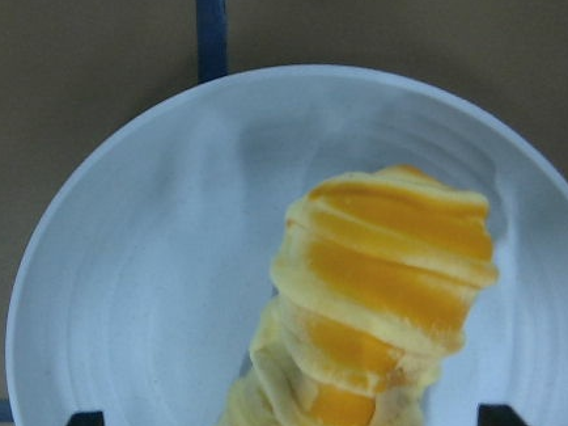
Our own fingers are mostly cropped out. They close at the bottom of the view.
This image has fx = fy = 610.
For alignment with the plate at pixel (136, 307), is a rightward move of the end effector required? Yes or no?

No.

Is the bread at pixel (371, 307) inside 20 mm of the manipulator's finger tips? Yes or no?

No.

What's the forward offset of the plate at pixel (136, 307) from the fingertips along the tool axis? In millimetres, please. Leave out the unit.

57

